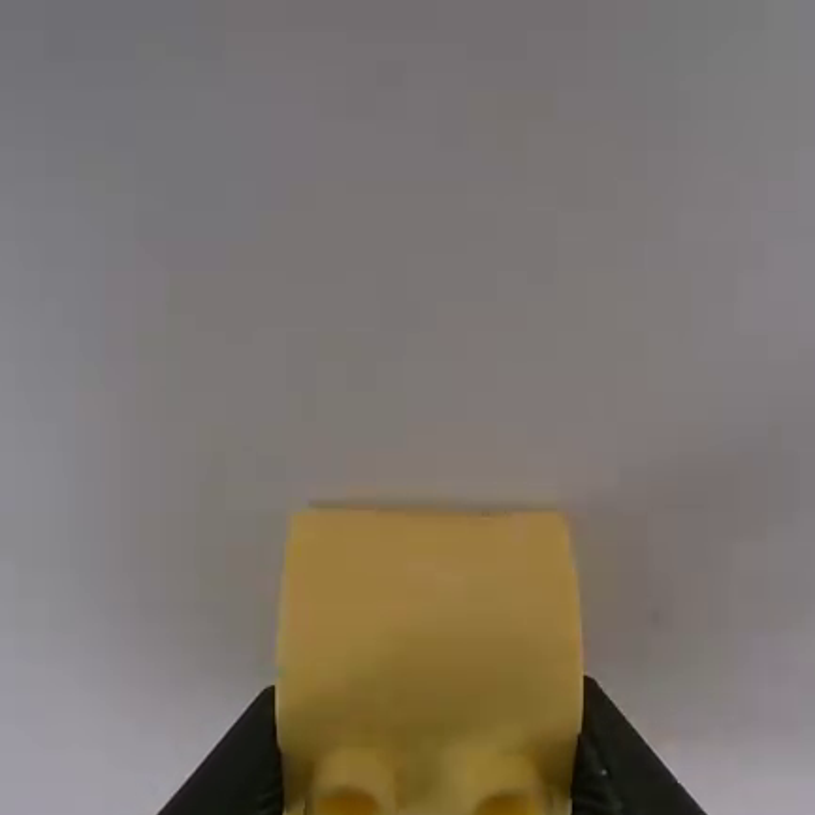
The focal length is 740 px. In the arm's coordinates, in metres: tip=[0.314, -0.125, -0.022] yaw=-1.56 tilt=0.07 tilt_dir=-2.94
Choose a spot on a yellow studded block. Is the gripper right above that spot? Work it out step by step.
Yellow studded block: pixel (430, 623)
Where the gripper would land: (426, 725)
Error right in the image ~ 0.000 m
Error up in the image ~ 0.024 m
Image right, in the arm's axes = (cos(yaw), sin(yaw)) = (cos(-1.56), sin(-1.56)) = (0.011, -1.000)
Image up, in the arm's axes = (-sin(yaw), cos(yaw)) = (1.000, 0.011)
Move = error right * image right + error up * image up = 0.000 * (0.011, -1.000) + 0.024 * (1.000, 0.011) = (0.024, 0.000) m
Target = tip + move = (0.314, -0.125) + (0.024, 0.000) = (0.338, -0.125) m
Distance to move = sqrt(0.024**2 + 0.000**2) = 0.024 m
Lined up (within 0.02 m)? 0.024 >= 0.02, so no
